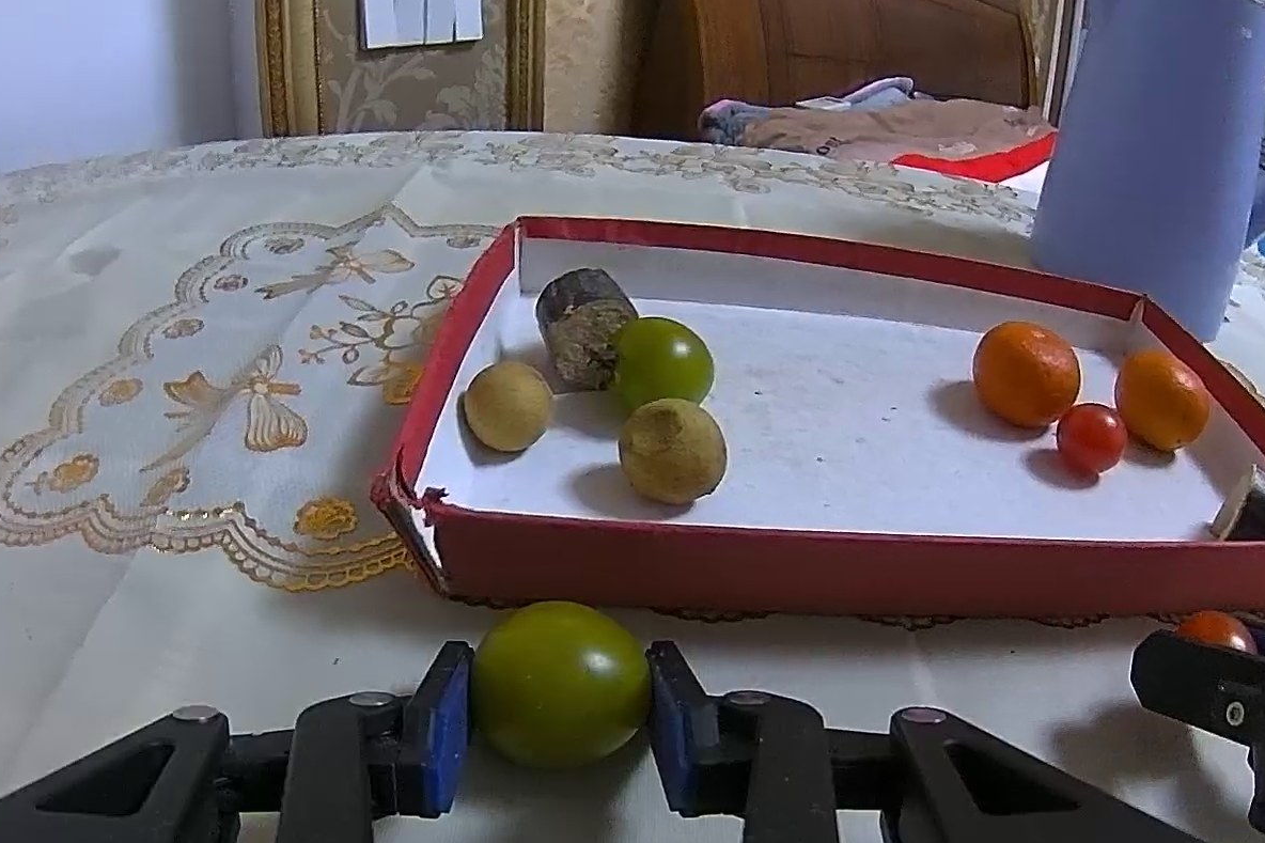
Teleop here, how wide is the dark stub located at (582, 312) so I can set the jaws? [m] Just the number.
0.033
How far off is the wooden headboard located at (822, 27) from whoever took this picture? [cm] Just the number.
131.0
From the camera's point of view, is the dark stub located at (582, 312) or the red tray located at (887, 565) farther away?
dark stub
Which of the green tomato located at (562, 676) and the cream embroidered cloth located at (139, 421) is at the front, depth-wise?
green tomato
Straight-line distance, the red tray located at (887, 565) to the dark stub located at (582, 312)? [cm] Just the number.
13.4
